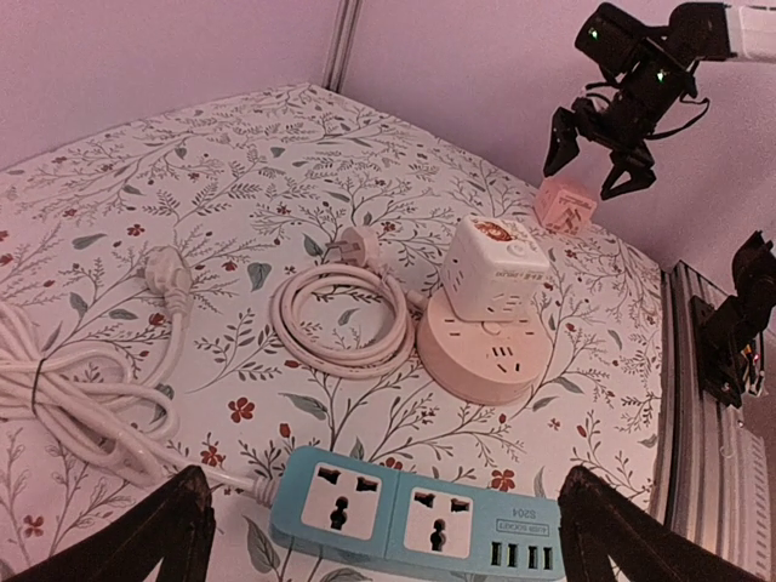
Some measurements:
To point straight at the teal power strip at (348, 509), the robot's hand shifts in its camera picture down.
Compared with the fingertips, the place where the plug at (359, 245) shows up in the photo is higher.
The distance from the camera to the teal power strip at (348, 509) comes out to 7 inches.
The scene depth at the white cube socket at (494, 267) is 10 inches.
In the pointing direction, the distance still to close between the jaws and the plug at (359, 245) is 10 inches.
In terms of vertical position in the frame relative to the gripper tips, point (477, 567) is further down.
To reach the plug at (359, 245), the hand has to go left.
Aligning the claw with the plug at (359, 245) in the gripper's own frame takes 1 inch left and 1 inch down.
